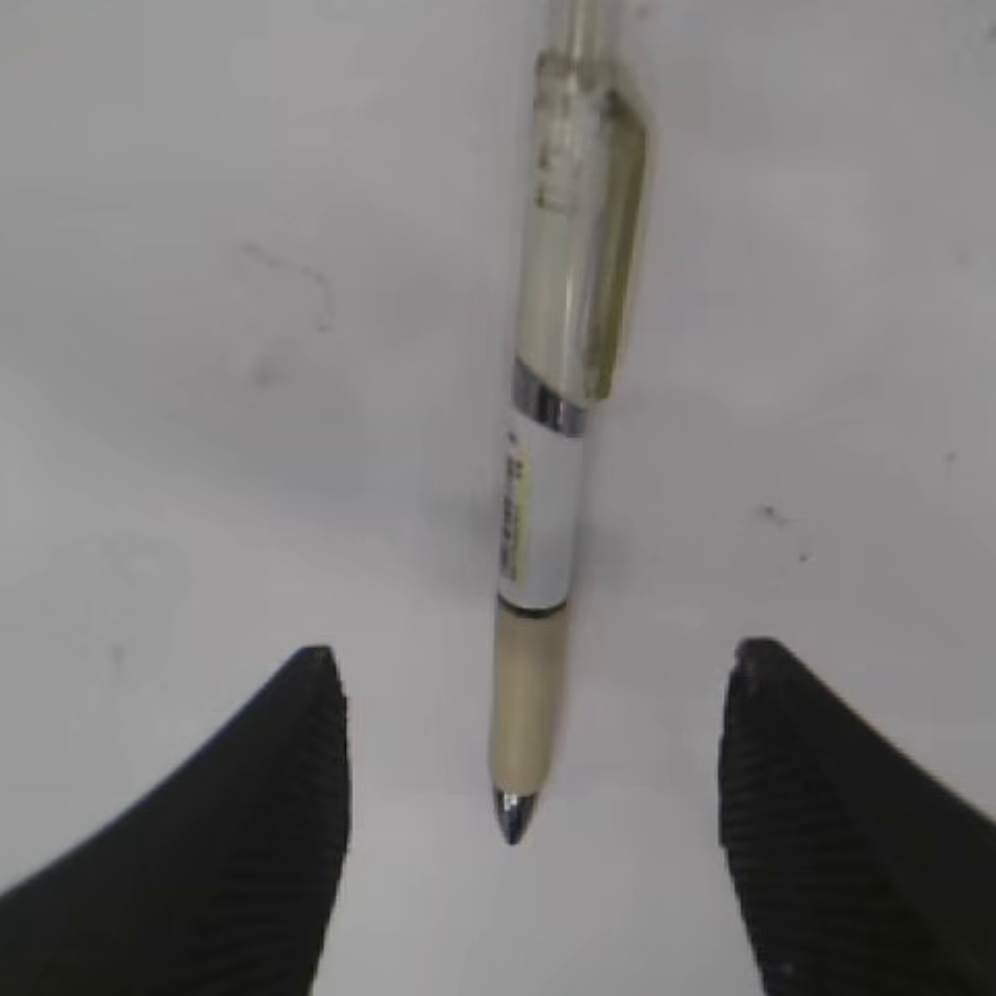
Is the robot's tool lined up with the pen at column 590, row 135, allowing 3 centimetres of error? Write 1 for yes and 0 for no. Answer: 0
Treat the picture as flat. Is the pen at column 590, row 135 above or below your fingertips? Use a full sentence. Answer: In the picture, the pen at column 590, row 135 is above the fingertips.
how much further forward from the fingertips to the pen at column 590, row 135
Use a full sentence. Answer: Projected onto the approach axis, the distance from the fingertips to the pen at column 590, row 135 comes to 4 centimetres.
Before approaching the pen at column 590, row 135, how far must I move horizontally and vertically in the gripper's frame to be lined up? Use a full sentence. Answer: The in-plane displacement from the gripper axis to the pen at column 590, row 135 amounts to 1 centimetre to the right and 6 centimetres up.
